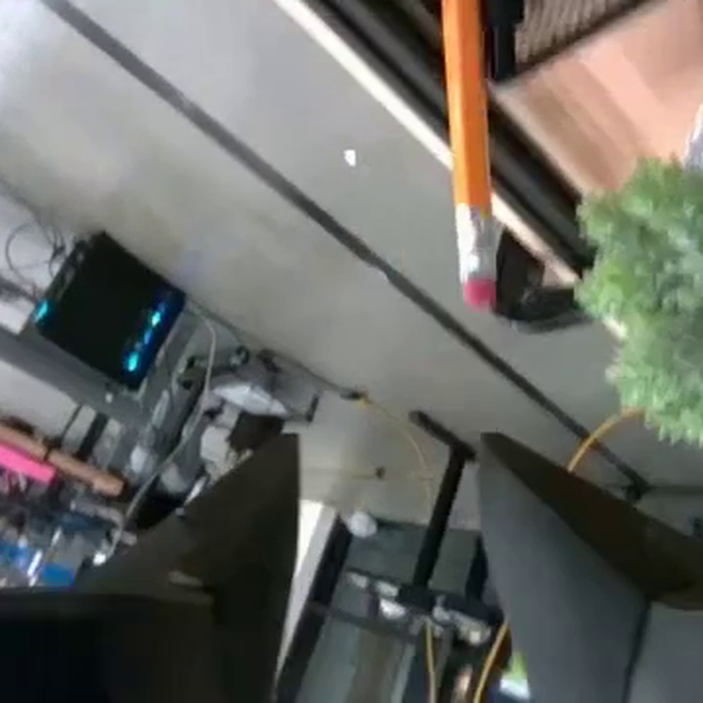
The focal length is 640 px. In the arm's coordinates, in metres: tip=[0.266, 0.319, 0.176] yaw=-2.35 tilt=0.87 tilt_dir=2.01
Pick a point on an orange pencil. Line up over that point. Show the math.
Orange pencil: pixel (463, 137)
Going straight down, the gripper lands at: (475, 269)
Offset right in the picture ≈ -0.011 m
Offset up in the picture ≈ 0.013 m
Picture right, in the arm's axes = (cos(yaw), sin(yaw)) = (cos(-2.35), sin(-2.35)) = (-0.703, -0.711)
Picture up, in the arm's axes = (-sin(yaw), cos(yaw)) = (0.711, -0.703)
Move = offset right × picture right + offset up × picture up = -0.011 × (-0.703, -0.711) + 0.013 × (0.711, -0.703) = (0.017, -0.001) m
New position = tip + move = (0.266, 0.319) + (0.017, -0.001) = (0.283, 0.318) m
Distance to move = √(0.017² + (-0.001)²) = 0.017 m
Lined up before moving (within 0.02 m)? 0.017 < 0.02, so yes
